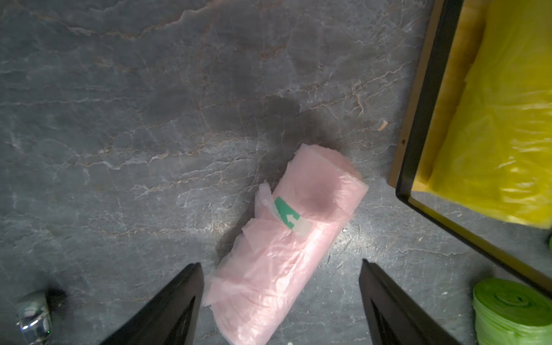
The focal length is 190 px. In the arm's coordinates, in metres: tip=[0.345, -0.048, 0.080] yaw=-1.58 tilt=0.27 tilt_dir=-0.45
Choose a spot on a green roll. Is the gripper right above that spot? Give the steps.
Green roll: at (501, 326)
Spot straight below the gripper: (273, 242)
Offset right in the image ≈ 0.212 m
Offset up in the image ≈ -0.108 m
Image right, in the arm's axes = (cos(yaw), sin(yaw)) = (cos(-1.58), sin(-1.58)) = (-0.009, -1.000)
Image up, in the arm's axes = (-sin(yaw), cos(yaw)) = (1.000, -0.009)
Move = offset right * image right + offset up * image up = 0.212 * (-0.009, -1.000) + (-0.108) * (1.000, -0.009) = (-0.110, -0.211) m
Goal = tip + move = (0.345, -0.048) + (-0.110, -0.211) = (0.235, -0.259) m
Length of the move = sqrt((-0.110)^2 + (-0.211)^2) = 0.238 m
Lined up (within 0.02 m)? 0.238 >= 0.02, so no
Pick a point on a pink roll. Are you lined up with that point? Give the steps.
Pink roll: at (256, 284)
Spot straight below the gripper: (273, 242)
Offset right in the image ≈ -0.013 m
Offset up in the image ≈ -0.028 m
Image right, in the arm's axes = (cos(yaw), sin(yaw)) = (cos(-1.58), sin(-1.58)) = (-0.009, -1.000)
Image up, in the arm's axes = (-sin(yaw), cos(yaw)) = (1.000, -0.009)
Move = offset right * image right + offset up * image up = -0.013 * (-0.009, -1.000) + (-0.028) * (1.000, -0.009) = (-0.028, 0.013) m
Goal = tip + move = (0.345, -0.048) + (-0.028, 0.013) = (0.317, -0.035) m
Length of the move = sqrt((-0.028)^2 + 0.013^2) = 0.031 m
Lined up (within 0.02 m)? 0.031 >= 0.02, so no
